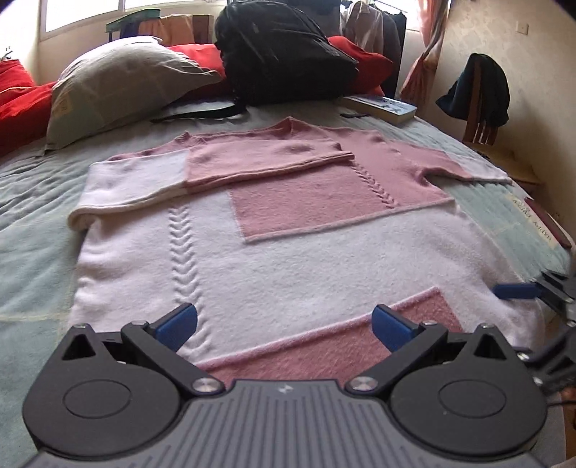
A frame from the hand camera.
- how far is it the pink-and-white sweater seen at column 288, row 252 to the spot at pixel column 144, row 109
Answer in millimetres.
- Around 520 millimetres, point to point.
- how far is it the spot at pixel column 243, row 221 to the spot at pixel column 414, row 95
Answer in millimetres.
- Around 2176 millimetres, point to point.
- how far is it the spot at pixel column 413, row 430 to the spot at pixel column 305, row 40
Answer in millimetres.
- Around 736 millimetres, point to point.
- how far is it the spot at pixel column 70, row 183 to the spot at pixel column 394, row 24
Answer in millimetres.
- Around 2191 millimetres, point to point.
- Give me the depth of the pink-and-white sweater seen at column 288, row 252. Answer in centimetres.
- It's roughly 22.0 centimetres from the lens.
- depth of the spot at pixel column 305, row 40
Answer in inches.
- About 20.9 inches from the camera.
